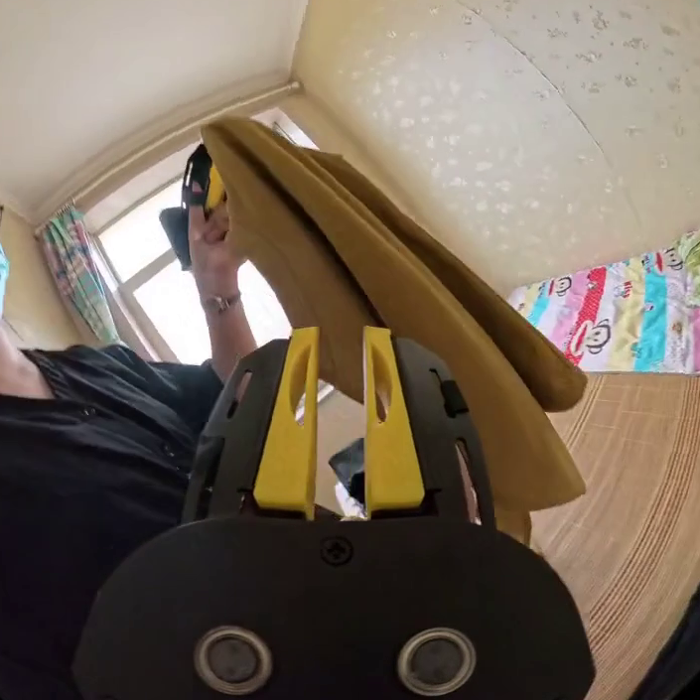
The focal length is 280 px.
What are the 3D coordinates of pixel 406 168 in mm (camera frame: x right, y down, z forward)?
(419, -1287, 1716)

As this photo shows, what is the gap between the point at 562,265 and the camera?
1.305 metres

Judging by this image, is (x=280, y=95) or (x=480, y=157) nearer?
(x=480, y=157)

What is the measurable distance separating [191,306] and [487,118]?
2218 mm

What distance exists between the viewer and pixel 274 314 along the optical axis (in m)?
1.848

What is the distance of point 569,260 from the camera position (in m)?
1.244

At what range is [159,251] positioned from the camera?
1.781 metres

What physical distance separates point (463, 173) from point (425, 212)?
52.0 cm

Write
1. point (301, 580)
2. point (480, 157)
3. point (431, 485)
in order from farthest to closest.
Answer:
point (480, 157) → point (431, 485) → point (301, 580)

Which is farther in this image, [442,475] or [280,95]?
[280,95]

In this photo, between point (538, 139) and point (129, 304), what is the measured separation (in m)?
2.788

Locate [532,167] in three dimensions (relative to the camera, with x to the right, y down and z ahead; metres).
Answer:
(0.942, -0.905, 1.051)

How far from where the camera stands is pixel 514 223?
1386 mm

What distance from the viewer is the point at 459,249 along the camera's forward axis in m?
1.909

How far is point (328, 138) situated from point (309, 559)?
102.18 inches

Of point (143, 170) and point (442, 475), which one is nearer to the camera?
point (442, 475)

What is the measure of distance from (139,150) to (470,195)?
2.397 m

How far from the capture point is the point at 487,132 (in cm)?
109.1

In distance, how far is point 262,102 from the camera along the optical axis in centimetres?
176.0

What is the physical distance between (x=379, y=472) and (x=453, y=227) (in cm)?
209.3

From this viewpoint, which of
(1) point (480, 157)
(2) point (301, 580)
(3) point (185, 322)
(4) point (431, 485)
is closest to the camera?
(2) point (301, 580)

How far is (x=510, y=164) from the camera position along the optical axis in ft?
3.719

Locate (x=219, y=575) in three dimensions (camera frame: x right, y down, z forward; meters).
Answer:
(-0.024, 0.043, 0.040)
